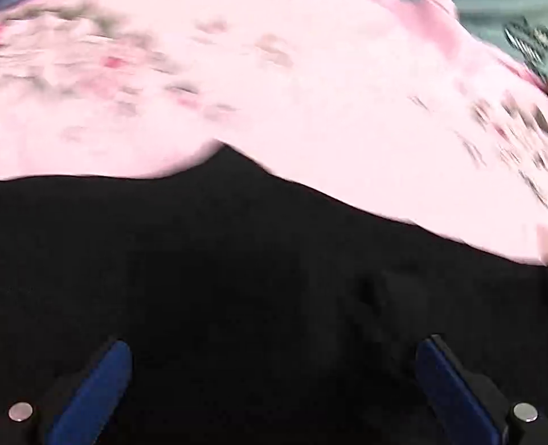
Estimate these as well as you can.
Q: What's the camera's distance to point (23, 123)?
[A] 10.3 cm
[B] 22.6 cm
A: B
Q: i need the depth for point (317, 312)
[A] 52.5 cm
[B] 31.7 cm
[C] 11.6 cm
[D] 19.2 cm
A: D
Q: Is point (253, 66) located more distant from the camera compared to point (301, 296)?
[A] No
[B] Yes
A: B
Q: Please determine whether point (282, 347) is closer to the camera than point (364, 139).
[A] No
[B] Yes
A: B
Q: What depth does the camera see point (192, 357) at?
[A] 140.3 cm
[B] 33.6 cm
[C] 16.4 cm
[D] 68.6 cm
A: C
Q: Straight-line distance, point (253, 66) to point (317, 312)?
[A] 94.9 cm
[B] 190.8 cm
[C] 47.2 cm
[D] 23.5 cm
A: D
